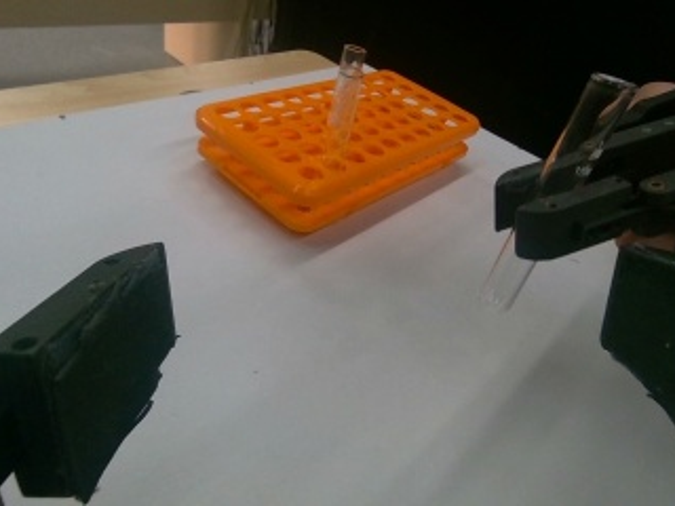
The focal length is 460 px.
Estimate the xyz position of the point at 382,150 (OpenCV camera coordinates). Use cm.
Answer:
(3.5, -7.8, 35.1)

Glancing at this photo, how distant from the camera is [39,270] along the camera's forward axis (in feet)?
0.84

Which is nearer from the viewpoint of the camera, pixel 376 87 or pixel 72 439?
pixel 72 439

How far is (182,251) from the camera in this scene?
292mm

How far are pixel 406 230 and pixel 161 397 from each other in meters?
0.22

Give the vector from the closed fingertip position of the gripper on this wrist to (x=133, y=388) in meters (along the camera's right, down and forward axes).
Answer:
(-0.044, 0.021, -0.036)

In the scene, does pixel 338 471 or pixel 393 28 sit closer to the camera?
pixel 338 471

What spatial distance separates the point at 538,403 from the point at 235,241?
0.703 feet

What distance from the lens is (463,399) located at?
0.26 meters

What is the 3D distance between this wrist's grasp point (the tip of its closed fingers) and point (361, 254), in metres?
0.22

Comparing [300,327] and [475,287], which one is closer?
[300,327]

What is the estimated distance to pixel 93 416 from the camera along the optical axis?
6.7 cm

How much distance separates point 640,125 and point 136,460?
0.850ft

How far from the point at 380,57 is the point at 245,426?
1331 millimetres

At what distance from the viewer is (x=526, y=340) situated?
0.30 m

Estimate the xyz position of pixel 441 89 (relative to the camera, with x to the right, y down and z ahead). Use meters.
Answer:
(0.282, -0.441, 1.231)

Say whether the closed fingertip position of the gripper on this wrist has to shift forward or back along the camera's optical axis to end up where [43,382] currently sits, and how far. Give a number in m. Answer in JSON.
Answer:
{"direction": "back", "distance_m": 0.054}

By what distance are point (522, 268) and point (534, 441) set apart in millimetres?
118

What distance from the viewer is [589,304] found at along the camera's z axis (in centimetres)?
34.2

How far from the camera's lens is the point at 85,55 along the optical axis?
1.96 m

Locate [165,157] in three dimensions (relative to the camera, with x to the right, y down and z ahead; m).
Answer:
(-0.137, -0.076, 0.364)

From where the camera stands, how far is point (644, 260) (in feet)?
0.28

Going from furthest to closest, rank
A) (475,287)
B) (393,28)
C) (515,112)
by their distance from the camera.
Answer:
(393,28)
(515,112)
(475,287)

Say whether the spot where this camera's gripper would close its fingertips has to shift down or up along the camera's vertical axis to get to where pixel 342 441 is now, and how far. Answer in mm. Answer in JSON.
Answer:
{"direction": "down", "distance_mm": 90}

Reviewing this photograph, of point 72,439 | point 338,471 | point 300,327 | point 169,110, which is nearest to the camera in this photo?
point 72,439

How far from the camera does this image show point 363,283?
1.011ft

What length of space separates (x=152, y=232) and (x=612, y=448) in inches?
11.92
